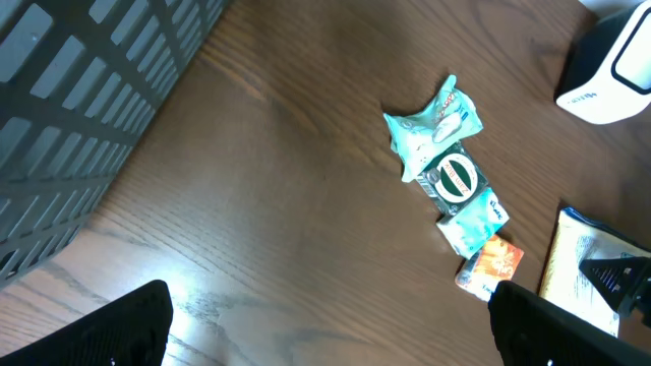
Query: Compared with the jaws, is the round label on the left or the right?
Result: right
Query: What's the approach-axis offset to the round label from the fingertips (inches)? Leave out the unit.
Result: 10.6
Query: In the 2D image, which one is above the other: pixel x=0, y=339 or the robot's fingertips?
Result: the robot's fingertips
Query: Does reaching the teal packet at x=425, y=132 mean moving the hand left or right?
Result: right
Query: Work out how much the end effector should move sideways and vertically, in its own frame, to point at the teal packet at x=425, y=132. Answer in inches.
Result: right 4.1; down 1.4
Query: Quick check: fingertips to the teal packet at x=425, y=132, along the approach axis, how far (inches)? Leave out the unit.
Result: 10.8
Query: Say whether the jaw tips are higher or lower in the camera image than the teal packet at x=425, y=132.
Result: lower
